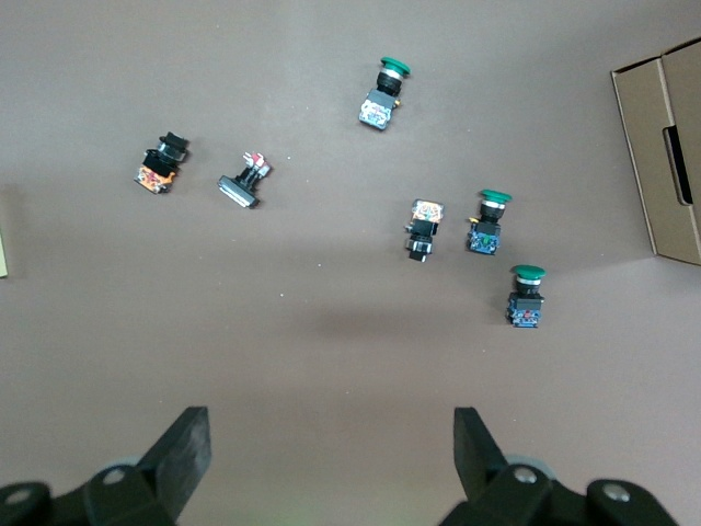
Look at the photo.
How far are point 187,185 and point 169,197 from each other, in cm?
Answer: Approx. 3.1 cm
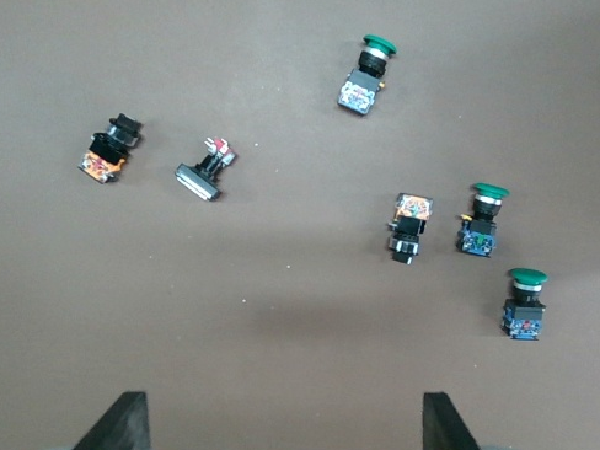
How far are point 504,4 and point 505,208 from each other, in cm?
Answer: Approx. 22.2 cm
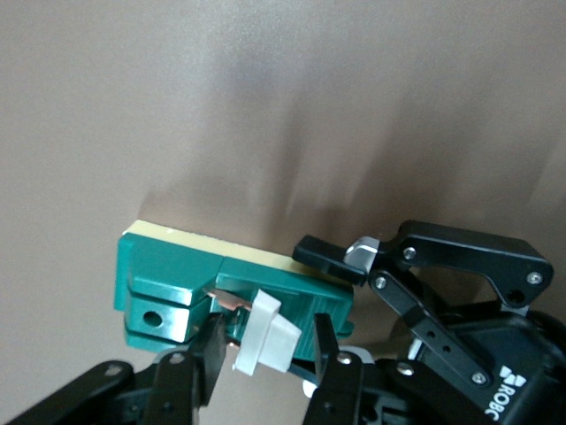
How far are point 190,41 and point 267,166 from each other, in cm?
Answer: Approx. 6.6 cm
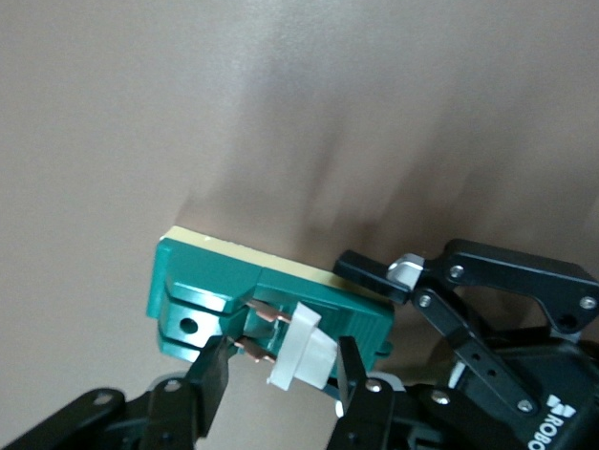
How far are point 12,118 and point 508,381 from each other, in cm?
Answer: Approx. 25.8 cm
